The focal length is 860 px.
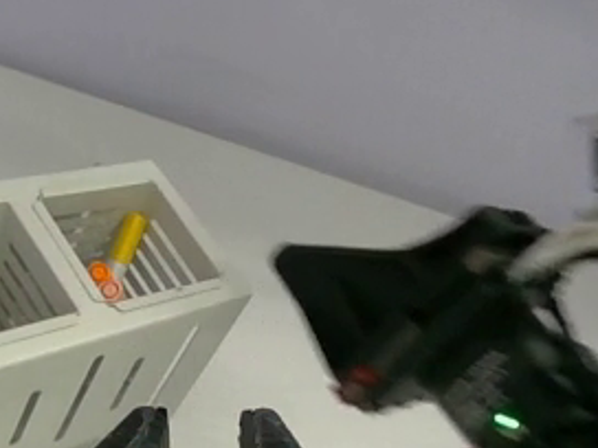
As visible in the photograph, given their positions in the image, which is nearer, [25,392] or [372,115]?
[25,392]

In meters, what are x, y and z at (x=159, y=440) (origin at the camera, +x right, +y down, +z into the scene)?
(-0.021, 0.033, 0.129)

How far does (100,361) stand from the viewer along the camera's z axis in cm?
41.4

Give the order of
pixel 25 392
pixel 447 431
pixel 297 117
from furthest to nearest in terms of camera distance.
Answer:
pixel 297 117 → pixel 447 431 → pixel 25 392

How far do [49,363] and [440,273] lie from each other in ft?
0.588

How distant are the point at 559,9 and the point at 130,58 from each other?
36.6cm

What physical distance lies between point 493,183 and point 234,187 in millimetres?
293

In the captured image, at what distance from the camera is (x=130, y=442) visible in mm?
119

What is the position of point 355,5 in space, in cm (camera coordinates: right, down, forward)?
(4.5, -17.9, 74.3)

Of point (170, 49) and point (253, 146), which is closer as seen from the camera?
point (170, 49)

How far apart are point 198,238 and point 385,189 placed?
0.432 m

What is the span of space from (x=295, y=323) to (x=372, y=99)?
0.828 feet

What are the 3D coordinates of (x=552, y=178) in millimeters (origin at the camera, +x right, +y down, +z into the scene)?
(256, -43, 903)

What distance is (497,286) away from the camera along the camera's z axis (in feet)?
1.071

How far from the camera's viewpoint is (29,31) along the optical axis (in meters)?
0.717

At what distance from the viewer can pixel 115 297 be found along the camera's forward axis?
1.404 feet

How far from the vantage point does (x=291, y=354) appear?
2.058ft

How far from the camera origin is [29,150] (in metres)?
0.657

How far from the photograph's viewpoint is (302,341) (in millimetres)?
645

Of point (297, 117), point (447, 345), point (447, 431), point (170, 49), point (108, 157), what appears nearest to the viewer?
point (447, 345)

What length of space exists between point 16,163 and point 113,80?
0.150m

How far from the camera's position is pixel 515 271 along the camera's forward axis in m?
0.331
